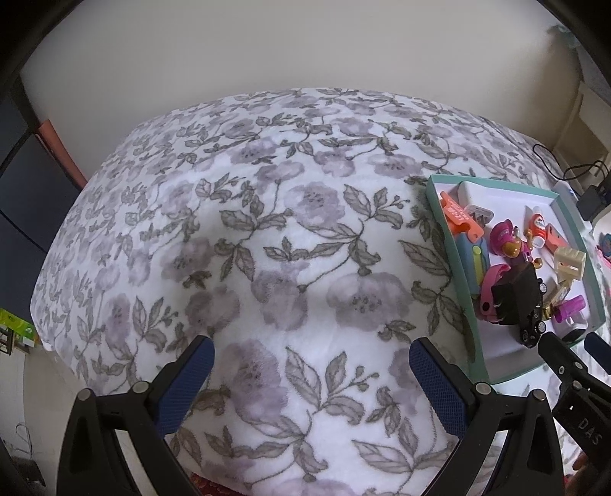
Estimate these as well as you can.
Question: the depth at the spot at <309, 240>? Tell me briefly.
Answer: Looks like 24.1 centimeters.

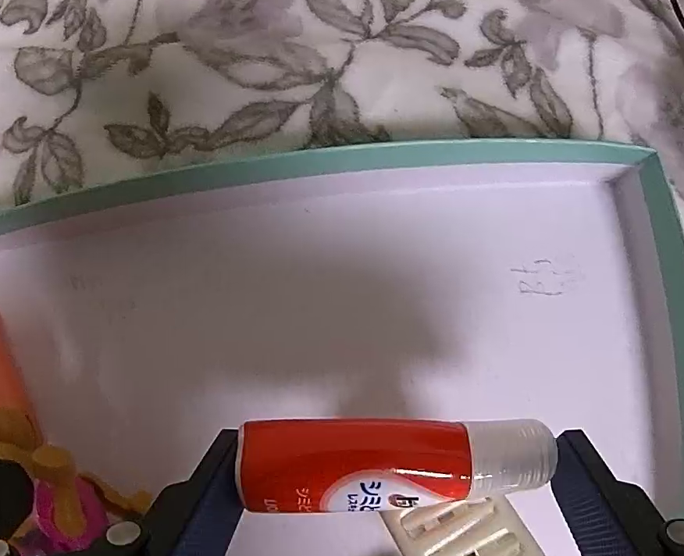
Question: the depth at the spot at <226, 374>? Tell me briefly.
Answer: Looks like 15.6 centimeters.

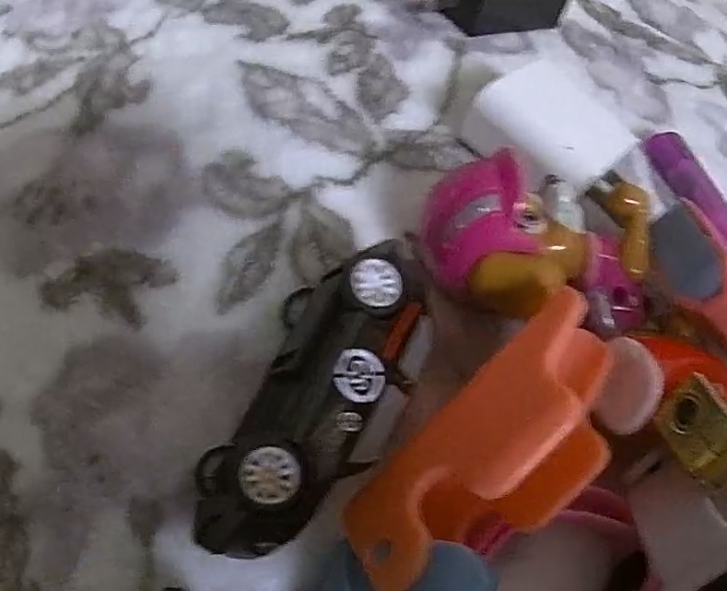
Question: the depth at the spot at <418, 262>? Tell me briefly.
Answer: Looks like 15.5 centimeters.

